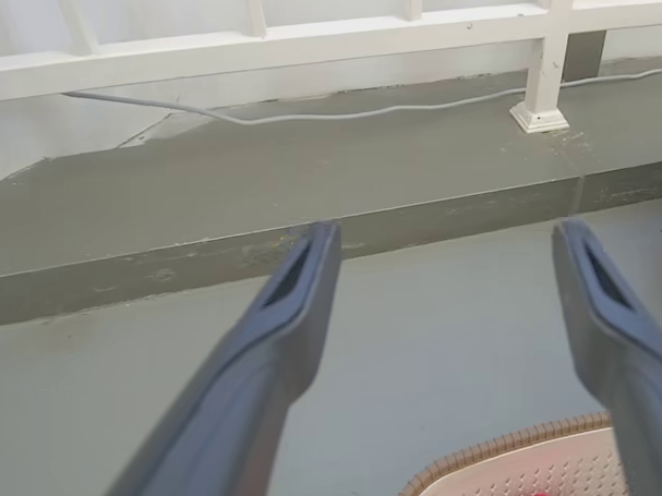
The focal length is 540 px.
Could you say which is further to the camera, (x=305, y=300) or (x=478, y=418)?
(x=478, y=418)

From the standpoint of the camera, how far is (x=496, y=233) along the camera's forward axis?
70.7 centimetres

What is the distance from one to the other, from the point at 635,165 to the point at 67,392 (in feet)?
2.426

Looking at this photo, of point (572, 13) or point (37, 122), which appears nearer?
point (572, 13)

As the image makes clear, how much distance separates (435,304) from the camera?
64.0 cm

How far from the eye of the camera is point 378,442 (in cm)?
53.5

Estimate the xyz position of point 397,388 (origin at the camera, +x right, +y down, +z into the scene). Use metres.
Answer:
(0.071, 0.148, 0.570)

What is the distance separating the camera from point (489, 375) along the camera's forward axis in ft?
1.849

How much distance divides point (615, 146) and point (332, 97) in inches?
18.45

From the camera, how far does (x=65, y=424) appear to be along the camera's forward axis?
599 mm

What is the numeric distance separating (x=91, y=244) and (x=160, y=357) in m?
0.159

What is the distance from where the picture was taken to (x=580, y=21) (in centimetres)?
65.3

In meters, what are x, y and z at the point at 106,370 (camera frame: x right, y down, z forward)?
(-0.241, 0.132, 0.639)

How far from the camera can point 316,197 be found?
2.284 ft

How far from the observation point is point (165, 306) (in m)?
0.690

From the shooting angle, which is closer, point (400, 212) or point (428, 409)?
point (428, 409)

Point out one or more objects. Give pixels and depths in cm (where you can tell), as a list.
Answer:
- white railing [406,36]: 64.0 cm
- thin white cable [351,116]

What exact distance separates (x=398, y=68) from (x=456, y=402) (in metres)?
0.597
